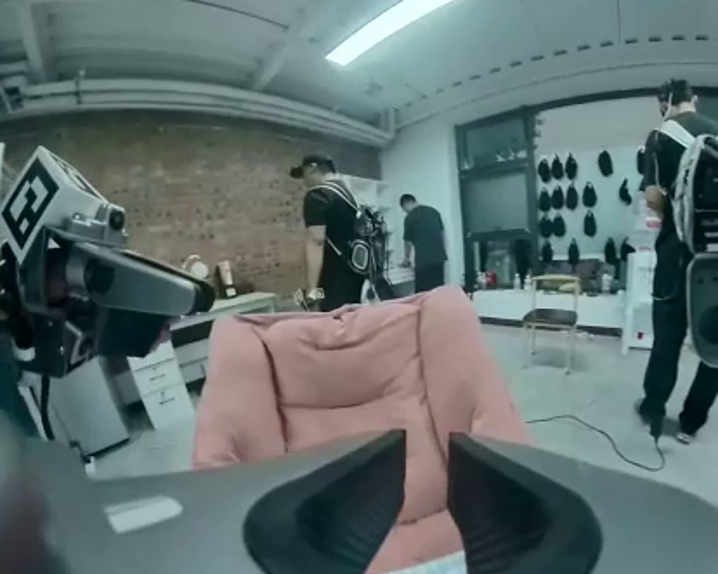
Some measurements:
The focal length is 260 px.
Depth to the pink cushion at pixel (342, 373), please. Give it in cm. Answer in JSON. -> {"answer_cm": 58.9}
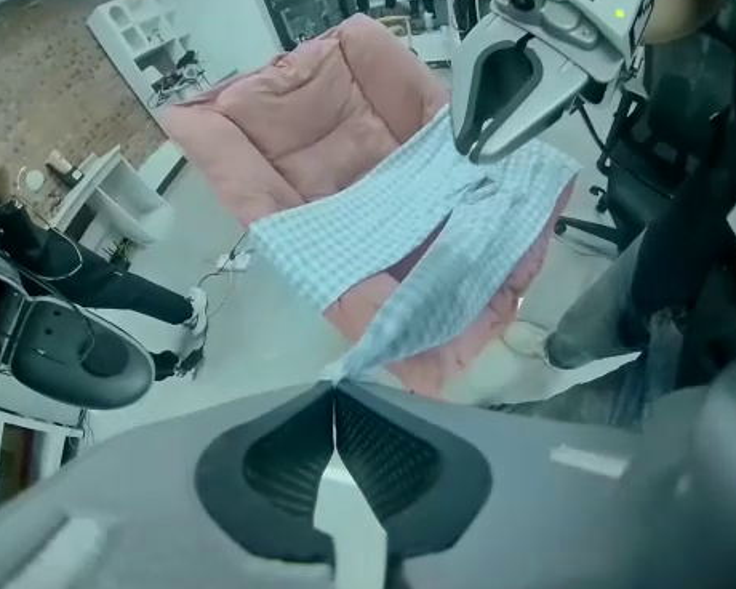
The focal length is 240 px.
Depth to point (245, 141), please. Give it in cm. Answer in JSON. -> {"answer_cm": 40.2}
